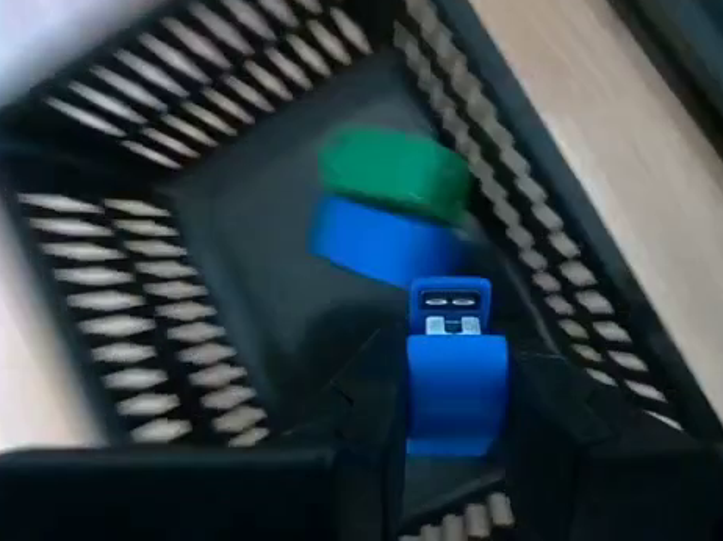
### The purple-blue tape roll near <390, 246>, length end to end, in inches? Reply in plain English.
It's about 1.6 inches long.

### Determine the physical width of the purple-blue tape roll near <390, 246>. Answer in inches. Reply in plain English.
Looks like 0.7 inches.

